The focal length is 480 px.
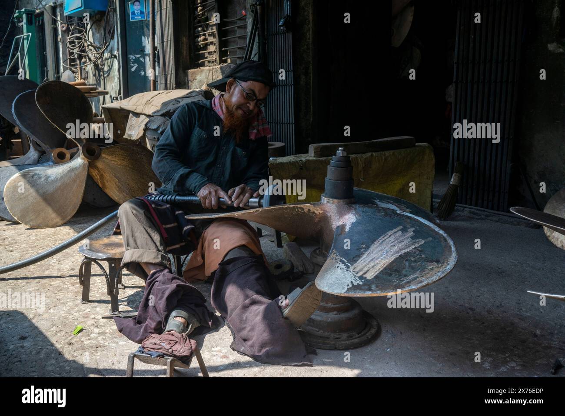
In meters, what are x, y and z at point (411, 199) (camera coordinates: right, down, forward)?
(1.34, -0.09, 5.00)

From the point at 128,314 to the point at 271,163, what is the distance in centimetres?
177

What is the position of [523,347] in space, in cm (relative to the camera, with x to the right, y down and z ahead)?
(123, 71, 245)

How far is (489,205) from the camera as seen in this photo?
17.0ft

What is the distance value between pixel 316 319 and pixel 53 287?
6.40 ft

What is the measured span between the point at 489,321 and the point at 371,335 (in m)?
0.75

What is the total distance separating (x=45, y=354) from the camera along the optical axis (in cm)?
242

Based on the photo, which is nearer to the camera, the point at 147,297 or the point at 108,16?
the point at 147,297

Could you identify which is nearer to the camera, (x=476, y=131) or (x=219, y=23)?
(x=476, y=131)

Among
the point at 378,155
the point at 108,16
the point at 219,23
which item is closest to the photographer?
the point at 378,155

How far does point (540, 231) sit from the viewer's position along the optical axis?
462 cm

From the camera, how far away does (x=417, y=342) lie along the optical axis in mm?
2512

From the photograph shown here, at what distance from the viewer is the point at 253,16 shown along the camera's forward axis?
600 cm

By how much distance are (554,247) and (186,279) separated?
10.2ft

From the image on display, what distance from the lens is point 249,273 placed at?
8.46 ft

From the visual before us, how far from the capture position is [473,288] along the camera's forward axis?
326 cm

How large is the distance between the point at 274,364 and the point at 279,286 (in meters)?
1.10

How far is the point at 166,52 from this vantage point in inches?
325

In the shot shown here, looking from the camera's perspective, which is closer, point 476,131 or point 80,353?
point 80,353

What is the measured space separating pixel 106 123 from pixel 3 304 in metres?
4.57

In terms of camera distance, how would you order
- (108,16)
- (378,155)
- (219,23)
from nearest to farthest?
(378,155) → (219,23) → (108,16)

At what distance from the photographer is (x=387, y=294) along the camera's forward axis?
1.79 meters

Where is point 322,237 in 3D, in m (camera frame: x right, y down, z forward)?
(0.21, 0.15, 2.53)
